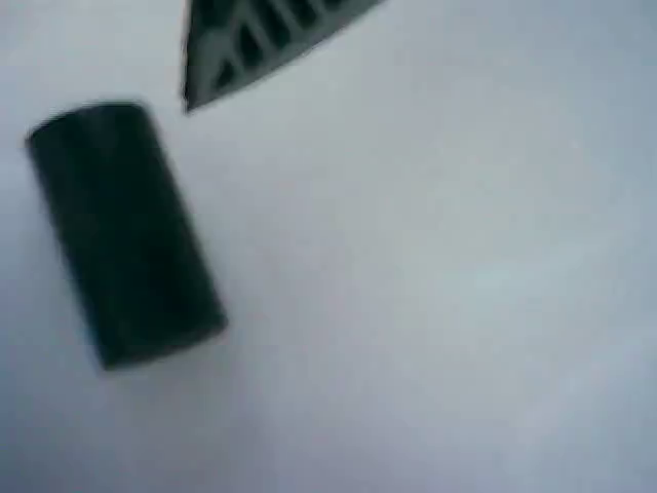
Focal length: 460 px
Depth of the surface at (105, 378) from the viewer (cm)? Answer in JSON.
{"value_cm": 18.0}
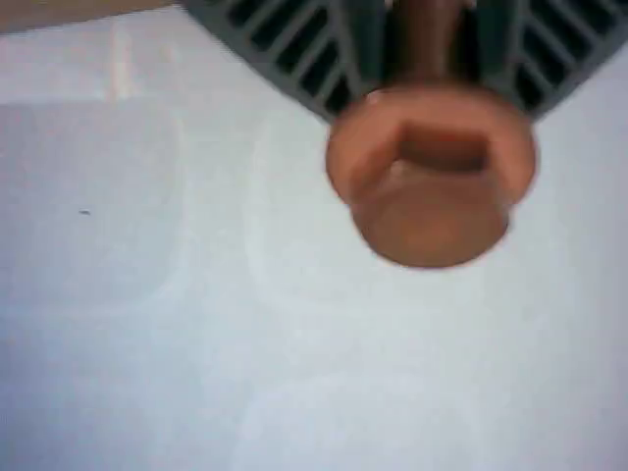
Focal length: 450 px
Depth of the surface at (184, 265) from the viewer (cm)? Answer in JSON.
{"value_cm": 23.6}
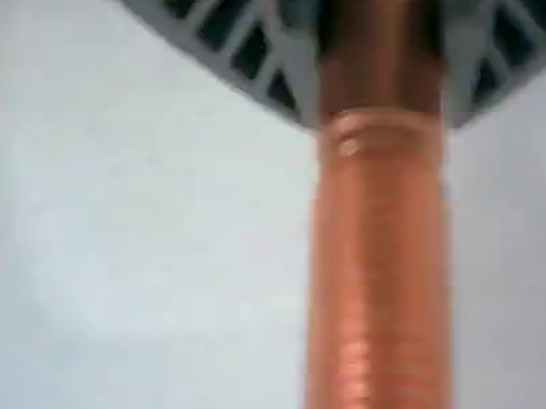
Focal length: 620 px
Depth of the surface at (251, 190) from the viewer (cm)? Answer in JSON.
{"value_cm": 14.1}
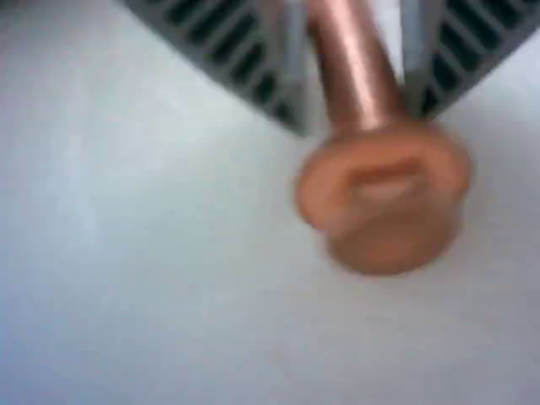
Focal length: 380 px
Depth of the surface at (132, 94) from the viewer (cm)? Answer in JSON.
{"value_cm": 10.1}
